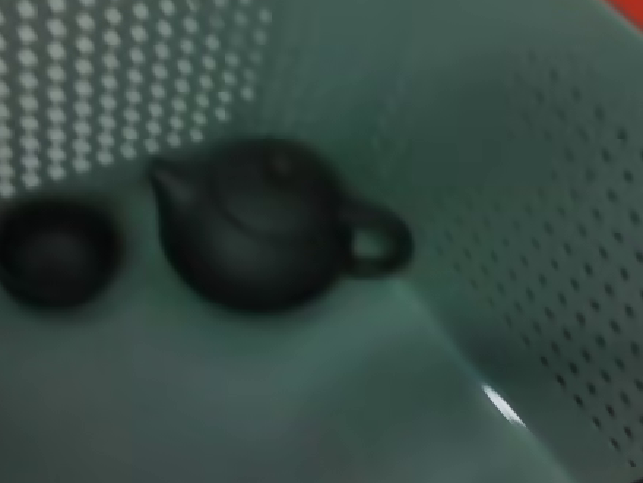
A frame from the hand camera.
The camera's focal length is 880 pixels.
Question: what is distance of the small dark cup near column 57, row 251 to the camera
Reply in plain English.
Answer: From the viewpoint of this photo, the small dark cup near column 57, row 251 is 34.5 cm away.

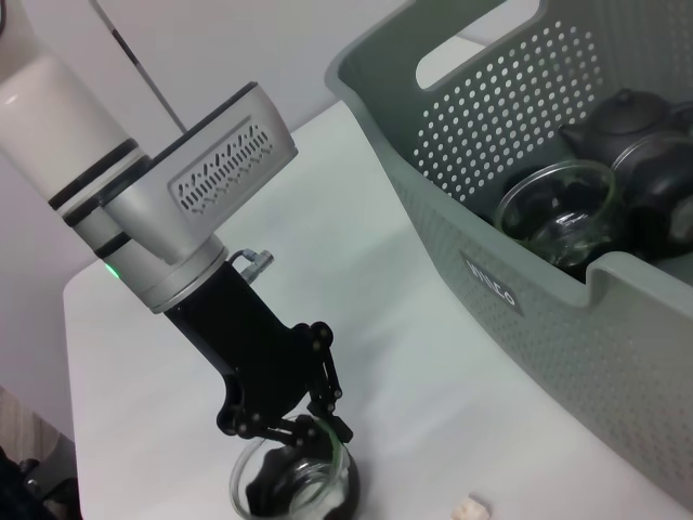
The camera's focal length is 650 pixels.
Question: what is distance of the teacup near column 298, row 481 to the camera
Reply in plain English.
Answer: From the viewpoint of this photo, the teacup near column 298, row 481 is 40.9 cm away.

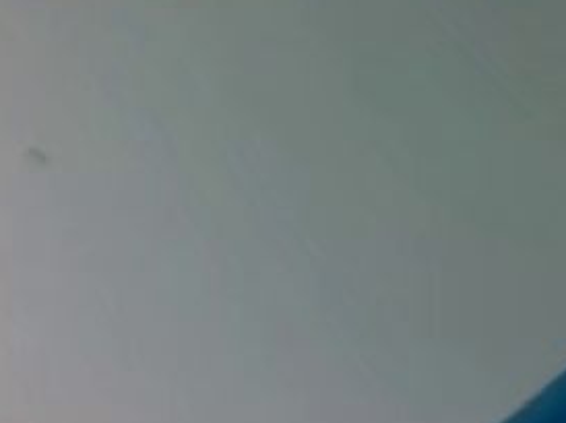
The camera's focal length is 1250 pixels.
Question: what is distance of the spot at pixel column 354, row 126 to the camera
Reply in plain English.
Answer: From the viewpoint of this photo, the spot at pixel column 354, row 126 is 17.5 cm away.

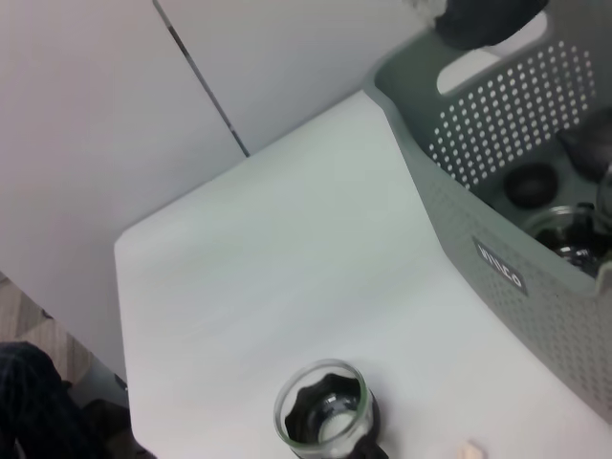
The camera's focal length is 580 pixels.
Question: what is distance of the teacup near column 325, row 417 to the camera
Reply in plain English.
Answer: From the viewpoint of this photo, the teacup near column 325, row 417 is 46.5 cm away.

